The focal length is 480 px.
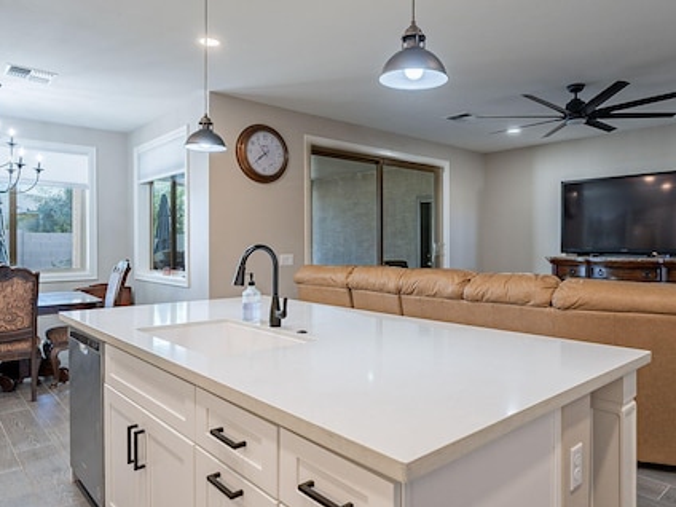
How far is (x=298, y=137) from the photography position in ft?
17.2

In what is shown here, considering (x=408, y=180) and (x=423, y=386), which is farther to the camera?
(x=408, y=180)

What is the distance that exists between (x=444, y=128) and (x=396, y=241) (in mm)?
1608

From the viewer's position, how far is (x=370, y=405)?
1.06 metres

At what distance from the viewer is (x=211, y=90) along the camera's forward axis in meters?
4.47

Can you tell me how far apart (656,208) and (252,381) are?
571 centimetres

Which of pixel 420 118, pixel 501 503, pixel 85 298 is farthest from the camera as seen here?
pixel 420 118

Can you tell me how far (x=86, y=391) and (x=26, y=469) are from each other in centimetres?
91

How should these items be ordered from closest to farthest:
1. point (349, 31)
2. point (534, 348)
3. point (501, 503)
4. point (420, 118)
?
point (501, 503) < point (534, 348) < point (349, 31) < point (420, 118)

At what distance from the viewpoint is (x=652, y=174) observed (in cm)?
534

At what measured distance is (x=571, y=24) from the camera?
300cm

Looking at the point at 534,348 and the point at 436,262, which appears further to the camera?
the point at 436,262

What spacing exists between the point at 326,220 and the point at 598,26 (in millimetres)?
3388

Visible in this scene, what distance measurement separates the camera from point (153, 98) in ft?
15.6

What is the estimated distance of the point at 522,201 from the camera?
7063 mm

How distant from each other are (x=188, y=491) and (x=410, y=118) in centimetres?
474

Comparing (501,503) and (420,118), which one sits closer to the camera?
(501,503)

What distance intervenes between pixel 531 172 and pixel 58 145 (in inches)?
245

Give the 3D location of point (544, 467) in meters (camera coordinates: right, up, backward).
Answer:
(0.51, -0.53, -1.17)

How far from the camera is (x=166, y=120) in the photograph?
5.25 m

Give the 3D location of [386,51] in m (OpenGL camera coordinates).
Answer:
(0.37, 1.50, -3.51)

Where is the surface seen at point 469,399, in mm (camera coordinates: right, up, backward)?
(303, -332, -1091)

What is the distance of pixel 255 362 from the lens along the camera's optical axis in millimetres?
1441
